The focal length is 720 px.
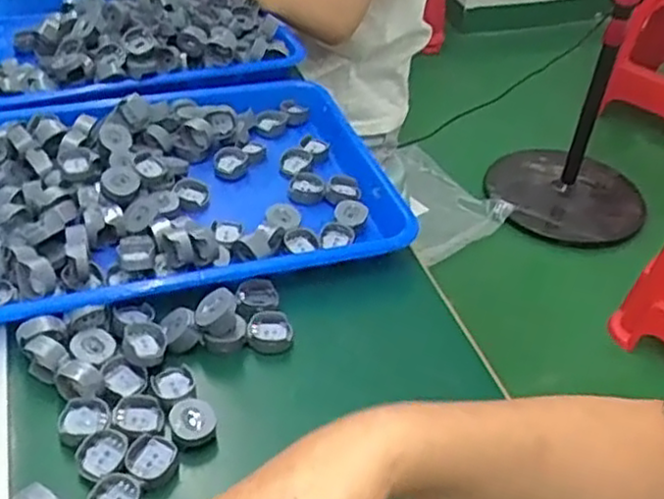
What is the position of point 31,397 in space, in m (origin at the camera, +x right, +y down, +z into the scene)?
(-0.178, 0.087, 0.417)

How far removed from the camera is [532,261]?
1.637 meters

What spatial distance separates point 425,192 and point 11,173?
51.42 inches

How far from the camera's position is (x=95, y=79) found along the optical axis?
0.652 m

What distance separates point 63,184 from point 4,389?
0.173 m

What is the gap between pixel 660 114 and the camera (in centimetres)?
197.0

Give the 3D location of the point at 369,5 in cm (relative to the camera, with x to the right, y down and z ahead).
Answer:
(4.3, -28.4, 83.8)

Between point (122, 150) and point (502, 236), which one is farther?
point (502, 236)

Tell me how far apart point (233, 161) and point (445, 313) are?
21.7 centimetres

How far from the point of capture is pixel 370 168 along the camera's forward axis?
583mm

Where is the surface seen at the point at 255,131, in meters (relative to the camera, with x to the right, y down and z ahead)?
(-0.068, -0.105, 0.634)

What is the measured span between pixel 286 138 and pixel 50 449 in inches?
13.56

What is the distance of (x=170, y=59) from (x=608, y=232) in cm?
133.4

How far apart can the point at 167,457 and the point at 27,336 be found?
4.71 inches

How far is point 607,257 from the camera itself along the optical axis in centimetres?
168.5

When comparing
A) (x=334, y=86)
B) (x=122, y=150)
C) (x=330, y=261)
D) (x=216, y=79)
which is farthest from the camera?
(x=334, y=86)

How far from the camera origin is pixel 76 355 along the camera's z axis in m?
0.434

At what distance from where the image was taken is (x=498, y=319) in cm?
164.4

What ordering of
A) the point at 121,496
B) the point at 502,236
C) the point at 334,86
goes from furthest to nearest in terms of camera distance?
1. the point at 502,236
2. the point at 334,86
3. the point at 121,496

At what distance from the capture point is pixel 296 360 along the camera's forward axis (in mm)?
464

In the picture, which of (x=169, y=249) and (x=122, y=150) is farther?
(x=122, y=150)

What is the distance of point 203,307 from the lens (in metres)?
0.447

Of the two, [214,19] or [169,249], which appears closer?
[169,249]
